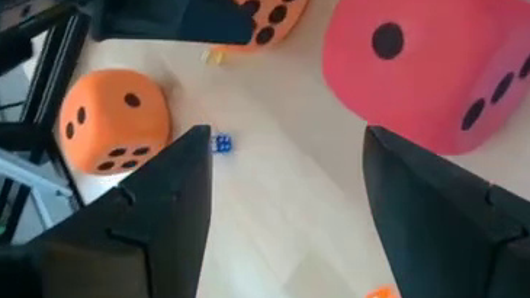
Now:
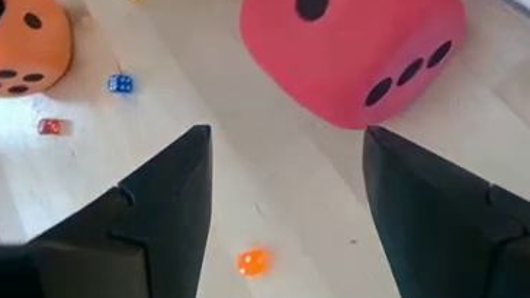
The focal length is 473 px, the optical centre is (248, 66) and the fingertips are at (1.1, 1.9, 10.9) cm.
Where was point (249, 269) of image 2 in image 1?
out of view
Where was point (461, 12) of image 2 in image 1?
out of view
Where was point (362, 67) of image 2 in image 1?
[451, 93]
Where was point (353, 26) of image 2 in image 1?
[433, 55]
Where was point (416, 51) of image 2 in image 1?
[503, 67]
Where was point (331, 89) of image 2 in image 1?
[424, 119]
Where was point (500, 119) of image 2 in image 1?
out of view
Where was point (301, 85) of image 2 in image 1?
[393, 120]
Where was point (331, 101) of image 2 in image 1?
[426, 130]
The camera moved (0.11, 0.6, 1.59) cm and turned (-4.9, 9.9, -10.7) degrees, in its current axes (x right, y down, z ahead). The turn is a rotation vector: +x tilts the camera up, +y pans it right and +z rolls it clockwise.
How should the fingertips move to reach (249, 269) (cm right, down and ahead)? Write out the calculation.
Match in image 1: out of view, so can't triangulate
Estimated depth ~ 28.8 cm
Right of the camera = (x - centre x) * depth / focal length = (249 - 248) * 28.8 / 473 = 0.1 cm
Down from the camera = (y - centre y) * depth / focal length = (269 - 66) * 28.8 / 473 = 12.4 cm
From the fingertips = (right, down, depth) - fingertips = (0.1, 12.4, 28.8) - (1.1, 1.9, 10.9) = (-1.0, 10.5, 17.9) cm
Between the fingers? no
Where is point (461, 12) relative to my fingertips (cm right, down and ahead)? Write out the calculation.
Match in image 1: out of view, so can't triangulate
Estimated depth ~ 20.9 cm
Right of the camera = (x - centre x) * depth / focal length = (461 - 248) * 20.9 / 473 = 9.4 cm
Down from the camera = (y - centre y) * depth / focal length = (12 - 66) * 20.9 / 473 = -2.4 cm
From the fingertips = (right, down, depth) - fingertips = (9.4, -2.4, 20.9) - (1.1, 1.9, 10.9) = (8.3, -4.3, 10.0) cm
Between the fingers? no
